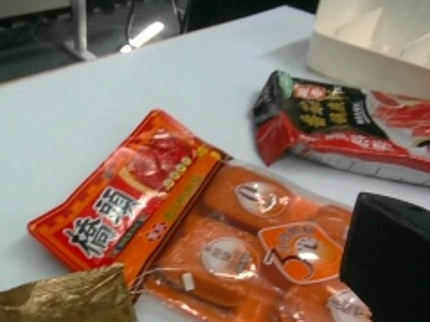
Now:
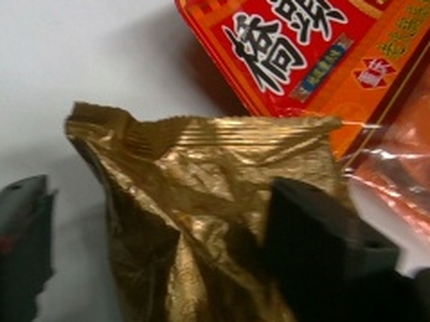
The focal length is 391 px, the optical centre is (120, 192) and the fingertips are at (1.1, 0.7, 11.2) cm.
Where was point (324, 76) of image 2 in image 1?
[128, 240]
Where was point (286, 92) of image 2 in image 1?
[105, 254]
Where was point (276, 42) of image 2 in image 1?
[99, 228]
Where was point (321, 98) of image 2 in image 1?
[124, 253]
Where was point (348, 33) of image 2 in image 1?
[146, 212]
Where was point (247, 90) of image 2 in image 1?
[75, 261]
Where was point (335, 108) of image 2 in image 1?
[130, 257]
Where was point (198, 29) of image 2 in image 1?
[43, 238]
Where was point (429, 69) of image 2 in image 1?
[186, 222]
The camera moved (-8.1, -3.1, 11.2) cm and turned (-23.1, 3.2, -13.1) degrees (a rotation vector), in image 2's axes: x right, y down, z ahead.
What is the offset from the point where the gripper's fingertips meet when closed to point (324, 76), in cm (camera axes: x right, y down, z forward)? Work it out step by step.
In image 1: (128, 240)
Lens distortion: small
Corrected for the turn = (128, 240) rotated by (23.1, -3.2, 13.1) degrees = (113, 79)
Disparity in x = 113 − 324 = -211 px
Pixels from centre = 113 − 120 = -7 px
Depth = (focal length × move right − pixels from centre × move ahead) / disparity = (391 × (-8.1) − (-7) × 11.2) / (-211) = (-3167.1 − (-78.4)) / (-211) = -3088.7 / (-211) = 14.6 cm
Right of the camera = (x − centre x) × depth / focal length = (324 − 120) × 14.6 / 391 = 7.6 cm
Down from the camera = (y − centre y) × depth / focal length = (76 − 192) × 14.6 / 391 = -4.3 cm
Offset = (right, down, depth) − fingertips = (7.6, -4.3, 14.6) − (1.1, 0.7, 11.2) = (6.5, -5.0, 3.4) cm
Between the fingers? no
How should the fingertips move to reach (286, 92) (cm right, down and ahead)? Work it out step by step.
In image 1: (105, 254)
Lens distortion: small
Corrected for the turn = (105, 254) rotated by (23.1, -3.2, 13.1) degrees = (87, 87)
Disparity in x = 87 − 286 = -199 px
Pixels from centre = 87 − 120 = -33 px
Depth = (focal length × move right − pixels from centre × move ahead) / disparity = (391 × (-8.1) − (-33) × 11.2) / (-199) = (-3167.1 − (-369.6)) / (-199) = -2797.5 / (-199) = 14.1 cm
Right of the camera = (x − centre x) × depth / focal length = (286 − 120) × 14.1 / 391 = 6.0 cm
Down from the camera = (y − centre y) × depth / focal length = (92 − 192) × 14.1 / 391 = -3.6 cm
Offset = (right, down, depth) − fingertips = (6.0, -3.6, 14.1) − (1.1, 0.7, 11.2) = (4.9, -4.3, 2.9) cm
Between the fingers? no
